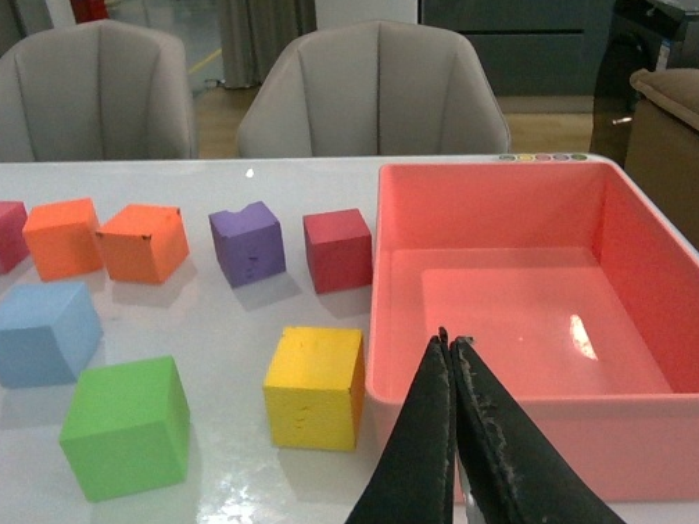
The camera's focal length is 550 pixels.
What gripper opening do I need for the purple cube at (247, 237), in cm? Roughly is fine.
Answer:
I'd estimate 7 cm.
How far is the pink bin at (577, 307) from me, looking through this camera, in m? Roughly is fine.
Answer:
It's roughly 0.53 m from the lens.
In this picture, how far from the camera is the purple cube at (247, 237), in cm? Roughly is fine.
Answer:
The depth is 55 cm.
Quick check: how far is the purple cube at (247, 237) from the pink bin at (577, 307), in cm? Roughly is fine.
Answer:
Around 33 cm.
